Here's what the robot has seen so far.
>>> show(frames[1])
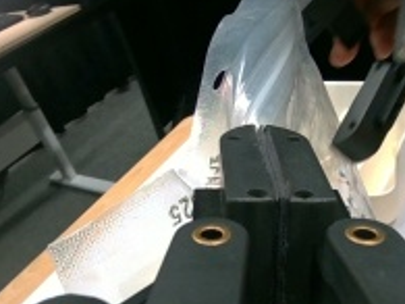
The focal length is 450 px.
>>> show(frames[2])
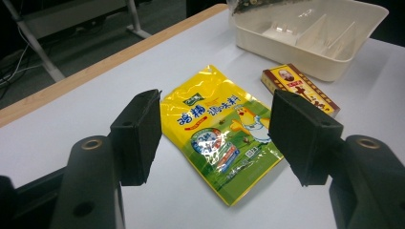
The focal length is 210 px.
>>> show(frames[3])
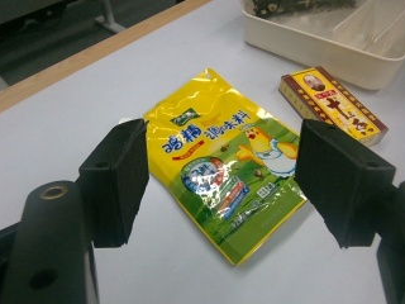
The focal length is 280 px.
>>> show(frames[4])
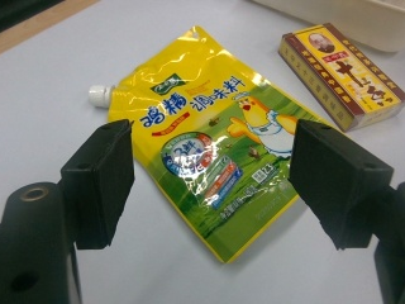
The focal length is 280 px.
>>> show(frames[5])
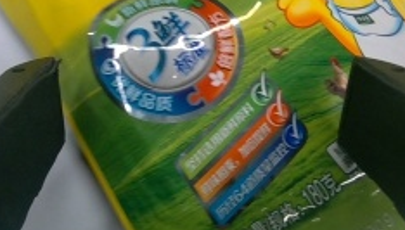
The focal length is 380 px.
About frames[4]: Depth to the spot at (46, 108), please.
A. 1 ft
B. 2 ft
A. 1 ft
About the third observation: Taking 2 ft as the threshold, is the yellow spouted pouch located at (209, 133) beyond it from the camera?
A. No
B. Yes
A. No
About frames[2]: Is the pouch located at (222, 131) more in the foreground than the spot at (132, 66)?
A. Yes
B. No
A. Yes
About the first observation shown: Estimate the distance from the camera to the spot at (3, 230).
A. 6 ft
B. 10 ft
A. 6 ft
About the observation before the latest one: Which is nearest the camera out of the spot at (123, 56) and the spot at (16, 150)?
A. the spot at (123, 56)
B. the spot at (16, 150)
B. the spot at (16, 150)
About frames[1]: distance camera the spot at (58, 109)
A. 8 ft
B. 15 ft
A. 8 ft
